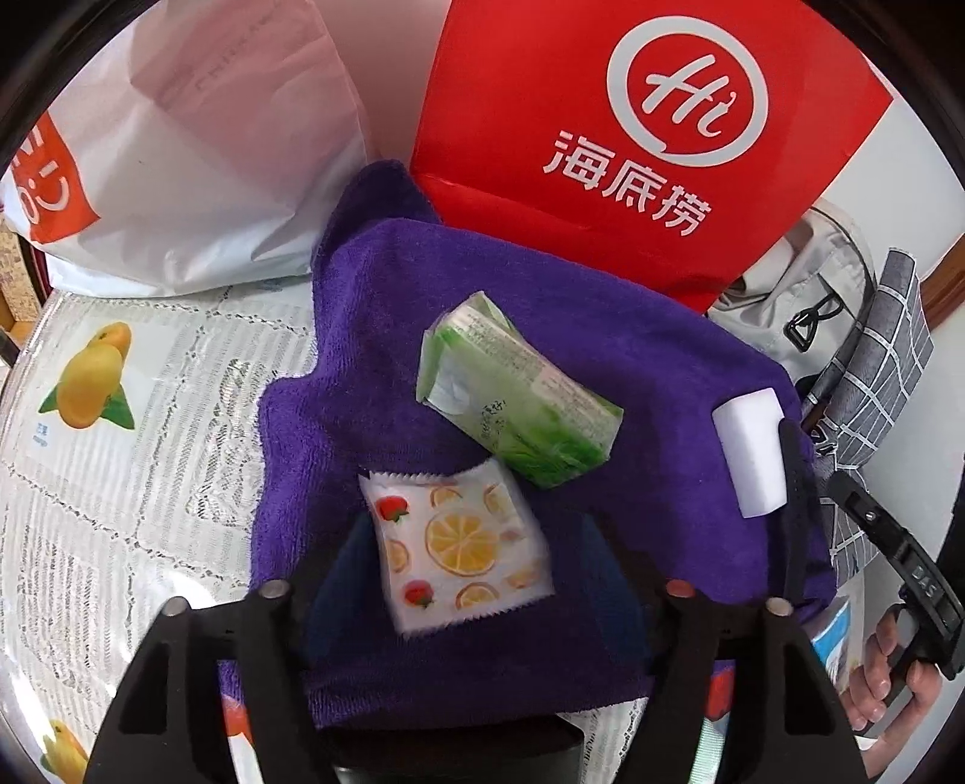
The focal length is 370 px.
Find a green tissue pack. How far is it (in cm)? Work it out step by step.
Position in the image: (480, 374)
Edges: (429, 329), (594, 467)
Apparent size = sqrt((594 - 429)**2 + (467 - 329)**2) = 215 px
Actual size ~ 7.5 cm
Distance = focal length * actual size / apparent size = 370 * 7.5 / 215 = 12.9 cm
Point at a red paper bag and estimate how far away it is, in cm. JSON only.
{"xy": [651, 142], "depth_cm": 12.7}
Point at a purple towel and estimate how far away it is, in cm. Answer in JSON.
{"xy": [390, 268], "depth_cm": 15.5}
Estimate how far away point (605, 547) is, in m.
0.09
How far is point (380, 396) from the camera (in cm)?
14.2
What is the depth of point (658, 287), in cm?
21.2
